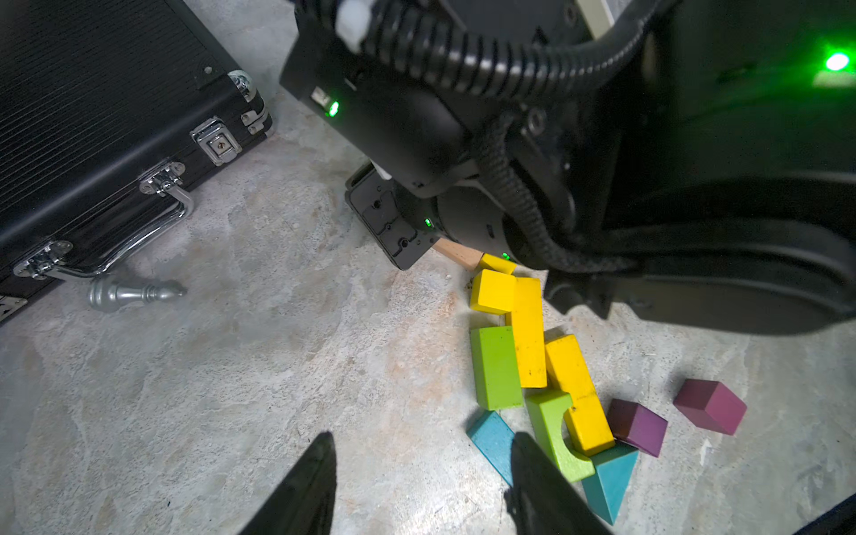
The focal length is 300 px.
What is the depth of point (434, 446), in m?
0.25
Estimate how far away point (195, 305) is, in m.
0.26
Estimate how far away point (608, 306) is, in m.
0.09
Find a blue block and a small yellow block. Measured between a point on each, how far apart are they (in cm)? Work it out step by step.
Blue block: at (604, 487), depth ≈ 23.0 cm
Small yellow block: at (495, 286), depth ≈ 25.7 cm
Gap across the image ≈ 16.3 cm
Depth gap = 25.7 - 23.0 = 2.7 cm
Distance = √(gap across the image² + depth gap²) = √(16.3² + 2.7²) = 16.5 cm
